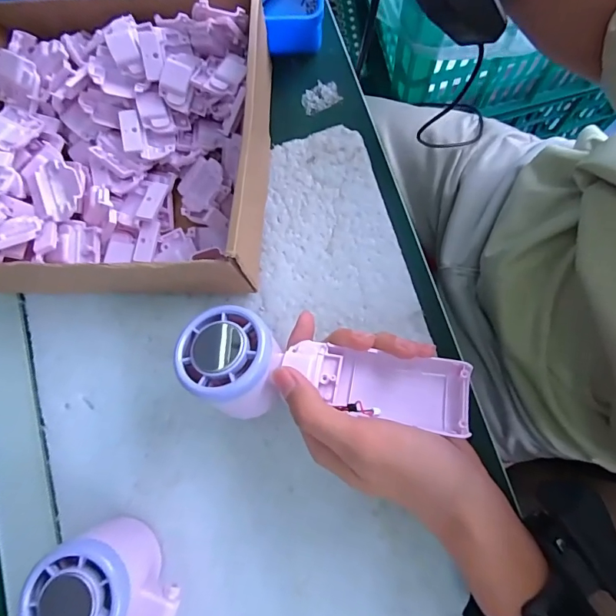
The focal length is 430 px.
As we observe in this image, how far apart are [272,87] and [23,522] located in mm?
361

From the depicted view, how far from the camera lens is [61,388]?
0.31 meters

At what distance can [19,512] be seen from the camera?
1.017 ft

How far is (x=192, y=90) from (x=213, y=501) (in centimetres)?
27.6

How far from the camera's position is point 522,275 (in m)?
0.38

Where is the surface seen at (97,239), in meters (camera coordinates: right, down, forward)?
(-0.140, -0.047, 0.289)

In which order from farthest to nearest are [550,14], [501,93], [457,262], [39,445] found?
[501,93] > [457,262] > [39,445] > [550,14]

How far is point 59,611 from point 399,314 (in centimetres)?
25.4

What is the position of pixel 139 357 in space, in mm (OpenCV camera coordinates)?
(-118, 34, 308)

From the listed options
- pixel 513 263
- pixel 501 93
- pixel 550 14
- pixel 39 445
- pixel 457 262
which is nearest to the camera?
pixel 550 14

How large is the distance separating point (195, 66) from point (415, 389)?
10.10 inches

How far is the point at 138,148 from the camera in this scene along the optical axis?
29.0 cm

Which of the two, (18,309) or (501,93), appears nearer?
(18,309)

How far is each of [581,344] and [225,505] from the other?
31.2 cm

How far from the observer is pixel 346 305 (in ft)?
0.99

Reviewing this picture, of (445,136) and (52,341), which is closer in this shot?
(52,341)

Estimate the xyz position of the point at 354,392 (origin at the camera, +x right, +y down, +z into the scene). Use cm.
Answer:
(2.8, 4.9, 24.9)

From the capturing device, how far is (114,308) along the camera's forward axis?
31.6cm

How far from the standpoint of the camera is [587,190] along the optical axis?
14.01 inches

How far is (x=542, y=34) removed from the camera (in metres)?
0.28

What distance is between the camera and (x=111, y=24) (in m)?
0.28

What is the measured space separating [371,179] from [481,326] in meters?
0.22

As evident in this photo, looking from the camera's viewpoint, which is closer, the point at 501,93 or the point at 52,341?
the point at 52,341
